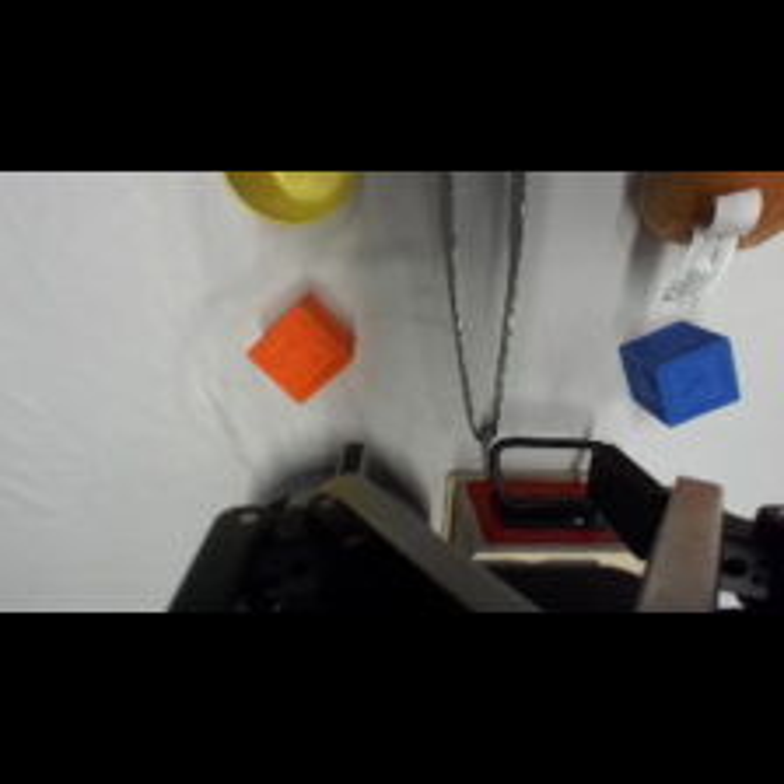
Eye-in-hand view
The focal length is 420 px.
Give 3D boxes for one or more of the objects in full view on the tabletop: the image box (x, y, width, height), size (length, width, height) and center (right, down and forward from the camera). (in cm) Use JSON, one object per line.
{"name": "orange cube", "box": [248, 294, 106, 108], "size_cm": [6.3, 5.6, 5.1], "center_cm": [-6.6, -3.7, 33.5]}
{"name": "blue cube", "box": [620, 322, 122, 105], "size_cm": [6.5, 6.3, 5.0], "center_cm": [23.2, -1.8, 35.0]}

